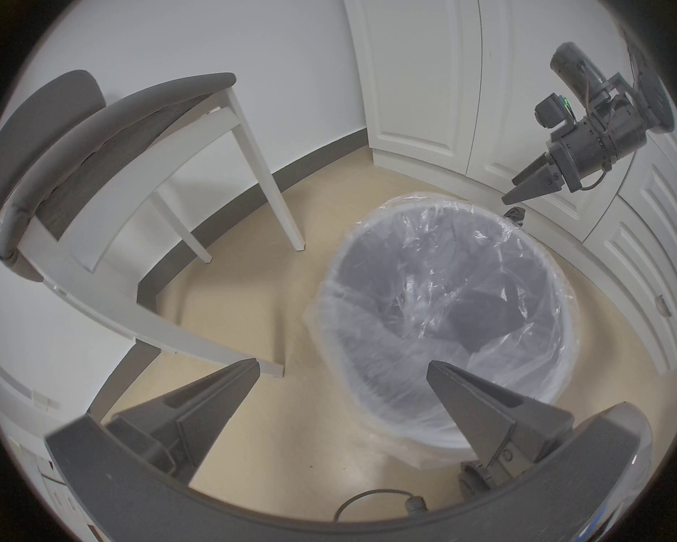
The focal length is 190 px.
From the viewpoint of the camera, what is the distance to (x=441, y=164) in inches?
19.68

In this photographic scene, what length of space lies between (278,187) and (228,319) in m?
0.564

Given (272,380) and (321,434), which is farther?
(272,380)

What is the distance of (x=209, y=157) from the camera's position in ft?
1.603

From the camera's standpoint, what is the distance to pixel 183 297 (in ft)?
1.726

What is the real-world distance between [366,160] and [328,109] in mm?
287

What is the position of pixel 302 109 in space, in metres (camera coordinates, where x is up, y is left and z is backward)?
(0.642, 0.143, -0.588)

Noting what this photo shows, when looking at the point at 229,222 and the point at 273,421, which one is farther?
the point at 229,222

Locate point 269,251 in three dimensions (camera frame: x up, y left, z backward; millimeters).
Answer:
(59, 214, -555)

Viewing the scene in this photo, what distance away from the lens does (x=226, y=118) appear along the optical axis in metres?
0.215

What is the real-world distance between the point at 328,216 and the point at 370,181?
0.248 metres

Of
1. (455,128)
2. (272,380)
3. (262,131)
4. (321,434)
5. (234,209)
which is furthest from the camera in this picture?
(234,209)

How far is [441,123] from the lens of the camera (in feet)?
1.318

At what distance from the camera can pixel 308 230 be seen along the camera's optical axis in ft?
1.890

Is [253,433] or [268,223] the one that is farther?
[268,223]

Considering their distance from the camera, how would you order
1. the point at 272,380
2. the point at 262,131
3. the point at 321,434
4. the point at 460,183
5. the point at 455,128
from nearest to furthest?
the point at 321,434 < the point at 272,380 < the point at 455,128 < the point at 460,183 < the point at 262,131

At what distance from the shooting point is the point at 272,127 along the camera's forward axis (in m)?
0.567

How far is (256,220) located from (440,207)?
0.661 m

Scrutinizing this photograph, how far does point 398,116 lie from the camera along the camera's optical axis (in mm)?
481

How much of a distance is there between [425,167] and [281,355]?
0.716 meters

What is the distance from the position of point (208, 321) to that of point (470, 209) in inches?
24.61

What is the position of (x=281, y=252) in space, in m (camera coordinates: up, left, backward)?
(0.056, 0.170, -0.543)

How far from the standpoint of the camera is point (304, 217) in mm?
618
